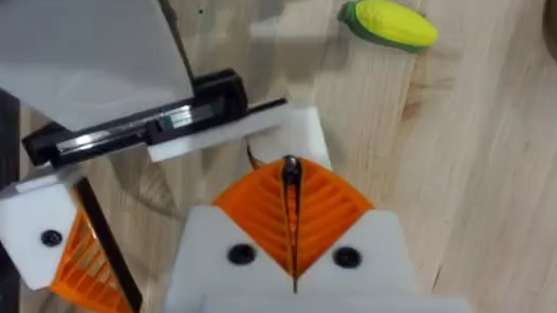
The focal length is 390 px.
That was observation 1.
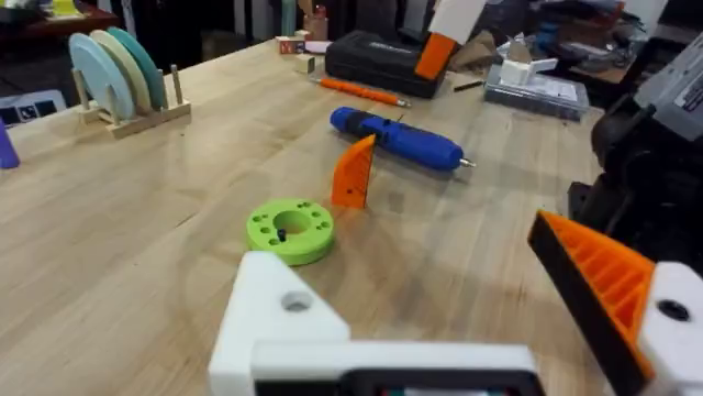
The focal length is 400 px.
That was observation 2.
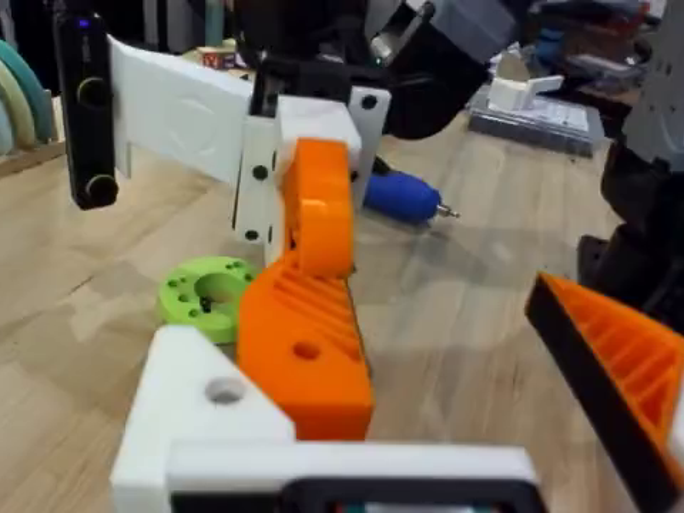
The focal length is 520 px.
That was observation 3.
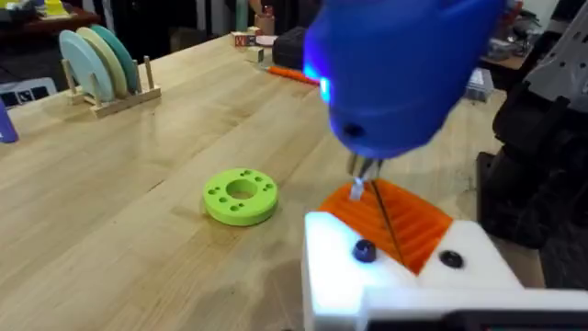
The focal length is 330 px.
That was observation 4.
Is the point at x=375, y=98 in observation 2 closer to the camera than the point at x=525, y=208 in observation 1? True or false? False.
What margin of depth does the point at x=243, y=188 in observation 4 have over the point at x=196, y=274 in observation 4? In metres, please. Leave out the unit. 0.095
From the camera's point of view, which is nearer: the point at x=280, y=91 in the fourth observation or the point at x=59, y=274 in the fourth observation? point at x=59, y=274 in the fourth observation
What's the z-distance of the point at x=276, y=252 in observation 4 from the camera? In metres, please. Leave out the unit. 0.355
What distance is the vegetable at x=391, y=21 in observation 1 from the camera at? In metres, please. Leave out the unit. 0.336
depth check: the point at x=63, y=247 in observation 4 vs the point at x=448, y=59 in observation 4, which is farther point at x=63, y=247 in observation 4
